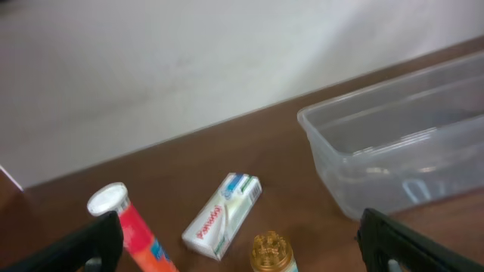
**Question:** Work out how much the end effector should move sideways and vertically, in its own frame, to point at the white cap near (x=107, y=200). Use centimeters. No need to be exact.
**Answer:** Left: 10 centimeters, then down: 6 centimeters

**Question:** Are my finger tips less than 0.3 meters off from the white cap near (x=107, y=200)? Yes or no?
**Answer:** Yes

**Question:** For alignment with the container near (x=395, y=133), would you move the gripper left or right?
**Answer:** Right

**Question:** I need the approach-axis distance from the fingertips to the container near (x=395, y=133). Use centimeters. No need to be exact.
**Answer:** 26 centimeters

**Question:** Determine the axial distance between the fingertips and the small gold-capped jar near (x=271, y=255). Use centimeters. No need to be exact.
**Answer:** 7 centimeters

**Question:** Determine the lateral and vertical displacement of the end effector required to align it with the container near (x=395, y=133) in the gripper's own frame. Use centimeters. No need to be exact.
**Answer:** Right: 23 centimeters, then down: 8 centimeters

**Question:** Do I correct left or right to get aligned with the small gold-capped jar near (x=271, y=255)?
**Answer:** Right

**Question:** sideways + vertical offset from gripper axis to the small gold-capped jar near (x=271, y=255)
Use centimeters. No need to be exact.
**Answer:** Right: 2 centimeters, then down: 11 centimeters

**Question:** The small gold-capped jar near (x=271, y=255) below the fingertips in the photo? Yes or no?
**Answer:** Yes

